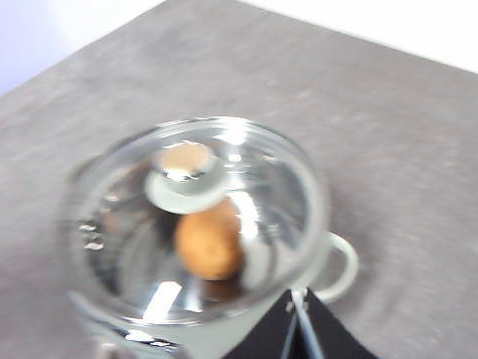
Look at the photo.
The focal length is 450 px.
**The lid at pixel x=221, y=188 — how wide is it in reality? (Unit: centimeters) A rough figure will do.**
24 centimeters or so.

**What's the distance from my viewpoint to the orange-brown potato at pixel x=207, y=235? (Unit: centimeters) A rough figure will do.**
Around 43 centimeters.

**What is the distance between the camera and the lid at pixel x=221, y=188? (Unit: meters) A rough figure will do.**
About 0.38 meters.

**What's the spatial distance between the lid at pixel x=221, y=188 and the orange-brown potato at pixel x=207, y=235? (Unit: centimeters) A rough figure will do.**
They're about 7 centimeters apart.

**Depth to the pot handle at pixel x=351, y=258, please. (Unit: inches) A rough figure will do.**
The pot handle at pixel x=351, y=258 sits about 15 inches away.

